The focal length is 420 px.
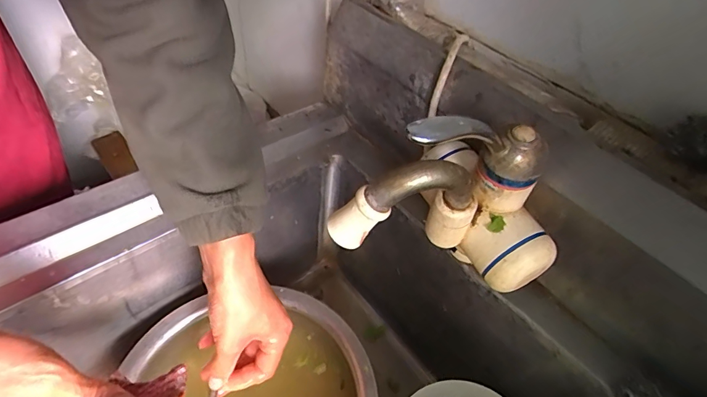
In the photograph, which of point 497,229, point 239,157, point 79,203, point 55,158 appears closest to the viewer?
point 497,229

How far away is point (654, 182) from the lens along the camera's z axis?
12.84 inches

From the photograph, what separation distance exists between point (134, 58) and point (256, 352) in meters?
0.293

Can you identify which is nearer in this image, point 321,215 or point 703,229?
point 703,229

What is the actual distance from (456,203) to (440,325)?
0.258 metres

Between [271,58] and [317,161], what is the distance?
38.7 cm

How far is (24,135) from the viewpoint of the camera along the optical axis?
47.9cm

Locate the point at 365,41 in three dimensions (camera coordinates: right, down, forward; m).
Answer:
(0.014, -0.181, 0.482)

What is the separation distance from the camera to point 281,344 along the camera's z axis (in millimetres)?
416

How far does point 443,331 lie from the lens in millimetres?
524

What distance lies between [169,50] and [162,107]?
0.046 meters

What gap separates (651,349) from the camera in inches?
14.14

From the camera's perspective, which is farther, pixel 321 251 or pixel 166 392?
pixel 321 251

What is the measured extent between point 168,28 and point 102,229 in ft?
0.699

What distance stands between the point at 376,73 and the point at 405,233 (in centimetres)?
19.1

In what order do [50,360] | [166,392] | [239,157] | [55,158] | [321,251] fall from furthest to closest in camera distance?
1. [321,251]
2. [55,158]
3. [239,157]
4. [166,392]
5. [50,360]

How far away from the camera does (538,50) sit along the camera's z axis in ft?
1.730

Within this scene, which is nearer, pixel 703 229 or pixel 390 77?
pixel 703 229

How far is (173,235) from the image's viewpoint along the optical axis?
43.4 cm

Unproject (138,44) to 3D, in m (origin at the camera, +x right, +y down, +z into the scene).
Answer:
(-0.174, -0.125, 0.339)

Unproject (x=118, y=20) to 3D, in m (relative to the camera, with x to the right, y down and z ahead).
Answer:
(-0.188, -0.143, 0.335)

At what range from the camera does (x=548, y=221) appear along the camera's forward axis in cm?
38.2

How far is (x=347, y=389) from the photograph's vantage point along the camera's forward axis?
0.493m
